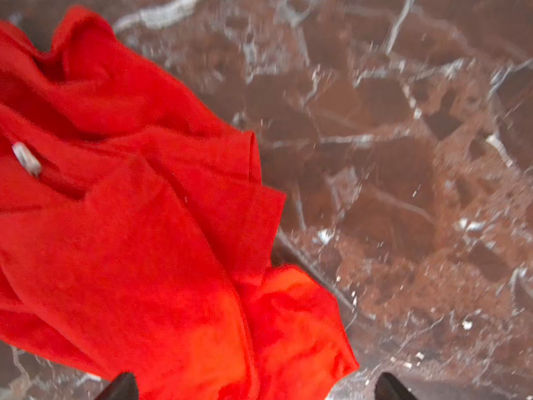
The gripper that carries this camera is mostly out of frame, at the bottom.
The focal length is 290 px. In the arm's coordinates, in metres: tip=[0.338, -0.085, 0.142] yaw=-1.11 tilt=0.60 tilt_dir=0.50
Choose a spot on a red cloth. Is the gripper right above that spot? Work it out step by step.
Red cloth: pixel (105, 260)
Going straight down, the gripper lands at: (260, 321)
Gap right in the image ≈ -0.088 m
Gap up in the image ≈ 0.041 m
Image right, in the arm's axes = (cos(yaw), sin(yaw)) = (cos(-1.11), sin(-1.11)) = (0.445, -0.896)
Image up, in the arm's axes = (-sin(yaw), cos(yaw)) = (0.896, 0.445)
Move = gap right · image right + gap up · image up = -0.088 · (0.445, -0.896) + 0.041 · (0.896, 0.445) = (-0.002, 0.097) m
New position = tip + move = (0.338, -0.085) + (-0.002, 0.097) = (0.336, 0.012) m
Distance to move = √((-0.002)² + 0.097²) = 0.097 m
Lined up (within 0.02 m)? 0.097 ≥ 0.02, so no
